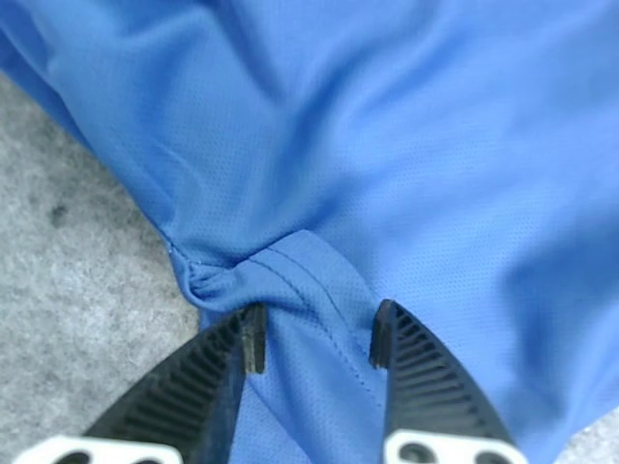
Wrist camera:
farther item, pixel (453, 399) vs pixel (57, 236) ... Pixel (57, 236).
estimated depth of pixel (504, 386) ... 13.7 centimeters.
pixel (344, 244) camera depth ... 13.2 centimeters.
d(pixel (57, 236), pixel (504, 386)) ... 14.6 centimeters.
